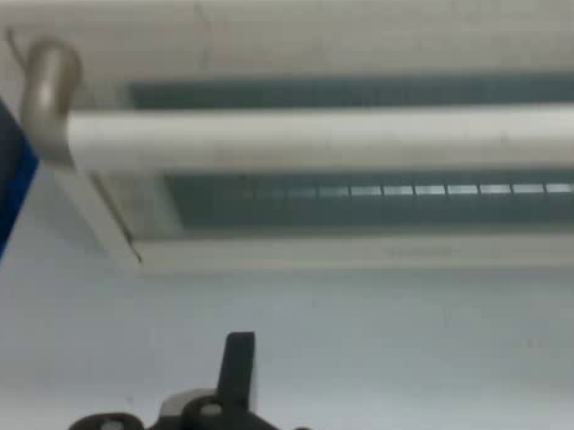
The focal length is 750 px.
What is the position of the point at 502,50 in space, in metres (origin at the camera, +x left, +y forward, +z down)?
(-0.088, 0.309, -0.068)

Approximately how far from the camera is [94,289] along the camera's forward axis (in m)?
0.566

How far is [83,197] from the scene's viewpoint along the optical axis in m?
0.433

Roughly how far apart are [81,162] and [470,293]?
0.346 meters

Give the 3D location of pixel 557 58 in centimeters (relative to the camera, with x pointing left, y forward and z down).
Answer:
(-11.2, 31.4, -6.5)

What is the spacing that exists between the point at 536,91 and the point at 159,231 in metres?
0.275

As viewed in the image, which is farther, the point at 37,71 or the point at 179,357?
the point at 179,357

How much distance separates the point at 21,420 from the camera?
529 millimetres

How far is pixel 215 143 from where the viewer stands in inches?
11.25

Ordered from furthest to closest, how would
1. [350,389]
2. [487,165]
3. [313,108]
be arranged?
[350,389], [313,108], [487,165]

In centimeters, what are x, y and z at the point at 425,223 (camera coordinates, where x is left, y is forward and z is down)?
(-10.3, 55.5, 0.6)

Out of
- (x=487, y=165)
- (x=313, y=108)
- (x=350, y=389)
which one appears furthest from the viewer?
(x=350, y=389)

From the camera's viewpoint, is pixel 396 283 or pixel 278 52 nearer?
pixel 278 52

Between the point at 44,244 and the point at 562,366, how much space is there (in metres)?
0.392

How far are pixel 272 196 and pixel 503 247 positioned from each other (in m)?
0.174

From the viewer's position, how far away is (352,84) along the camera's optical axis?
32.6 centimetres

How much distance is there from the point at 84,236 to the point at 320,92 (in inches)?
12.38

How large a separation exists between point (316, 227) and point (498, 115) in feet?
0.923

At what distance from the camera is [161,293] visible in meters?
0.561

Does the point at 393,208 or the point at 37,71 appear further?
the point at 393,208

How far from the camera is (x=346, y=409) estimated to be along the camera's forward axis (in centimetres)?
51.8

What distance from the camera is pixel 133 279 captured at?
22.33 inches

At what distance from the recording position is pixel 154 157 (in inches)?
11.29
